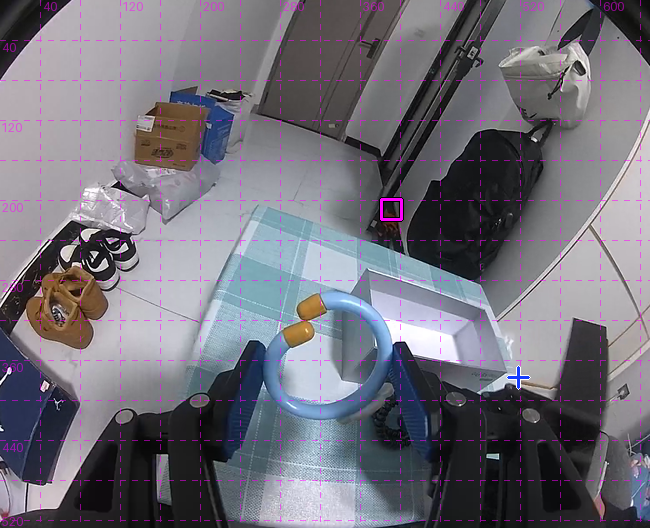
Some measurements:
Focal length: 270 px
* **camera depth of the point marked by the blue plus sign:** 72.3 centimeters
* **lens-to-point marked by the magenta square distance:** 143.3 centimeters
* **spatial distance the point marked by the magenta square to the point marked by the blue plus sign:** 105.1 centimeters
